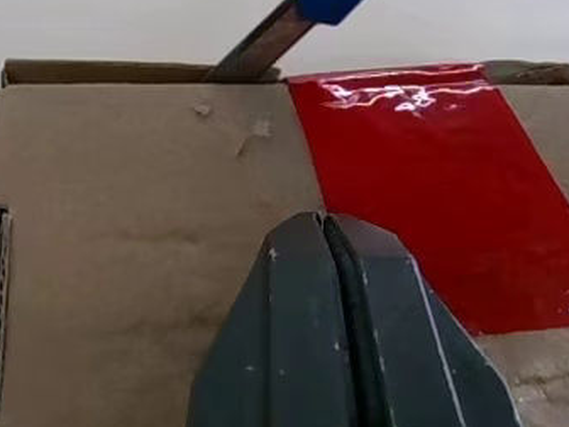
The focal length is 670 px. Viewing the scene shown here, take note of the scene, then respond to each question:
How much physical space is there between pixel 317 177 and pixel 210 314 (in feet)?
0.108

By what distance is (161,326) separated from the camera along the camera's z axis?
9.5 centimetres

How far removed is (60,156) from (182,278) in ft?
0.099

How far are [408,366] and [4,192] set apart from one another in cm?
7.1

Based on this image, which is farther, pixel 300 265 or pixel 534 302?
pixel 534 302

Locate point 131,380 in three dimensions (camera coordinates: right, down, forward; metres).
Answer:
(-0.021, 0.023, 0.091)

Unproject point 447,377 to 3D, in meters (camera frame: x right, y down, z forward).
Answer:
(0.016, 0.016, 0.064)

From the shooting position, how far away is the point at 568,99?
14.3cm

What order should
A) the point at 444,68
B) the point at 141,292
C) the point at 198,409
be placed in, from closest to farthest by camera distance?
1. the point at 198,409
2. the point at 141,292
3. the point at 444,68

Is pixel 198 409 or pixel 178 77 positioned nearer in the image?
pixel 198 409

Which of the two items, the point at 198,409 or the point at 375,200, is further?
the point at 375,200

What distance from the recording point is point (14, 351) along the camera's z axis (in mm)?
91

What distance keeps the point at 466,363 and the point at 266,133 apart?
6.5 centimetres

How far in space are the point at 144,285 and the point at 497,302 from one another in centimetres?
5.4

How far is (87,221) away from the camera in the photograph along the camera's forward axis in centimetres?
10.4

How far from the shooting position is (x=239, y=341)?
6.8 cm

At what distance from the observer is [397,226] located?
4.38 inches

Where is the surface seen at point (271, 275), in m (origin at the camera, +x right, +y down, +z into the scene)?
(-0.001, 0.007, 0.075)

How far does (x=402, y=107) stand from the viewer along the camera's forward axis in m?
0.131

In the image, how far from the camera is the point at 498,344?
10.1 cm

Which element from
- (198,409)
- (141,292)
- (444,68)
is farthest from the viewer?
(444,68)

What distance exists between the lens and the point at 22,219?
102 mm

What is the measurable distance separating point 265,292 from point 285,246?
11 millimetres
